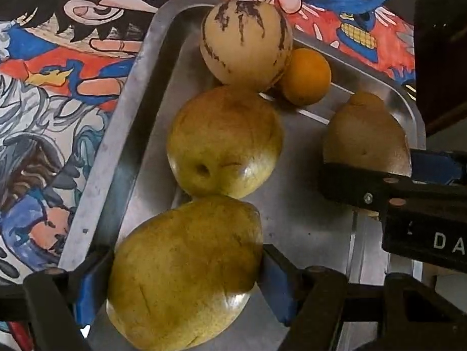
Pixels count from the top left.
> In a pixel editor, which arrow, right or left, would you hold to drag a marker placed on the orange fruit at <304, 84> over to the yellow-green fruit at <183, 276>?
Left
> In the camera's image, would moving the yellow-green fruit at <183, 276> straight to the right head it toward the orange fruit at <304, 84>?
Yes
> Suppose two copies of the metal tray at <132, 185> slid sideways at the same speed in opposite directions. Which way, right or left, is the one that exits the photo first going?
Left
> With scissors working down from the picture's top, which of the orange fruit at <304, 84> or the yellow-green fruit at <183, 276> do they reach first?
The orange fruit
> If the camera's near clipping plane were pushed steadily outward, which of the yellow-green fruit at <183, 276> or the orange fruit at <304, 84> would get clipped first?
The yellow-green fruit
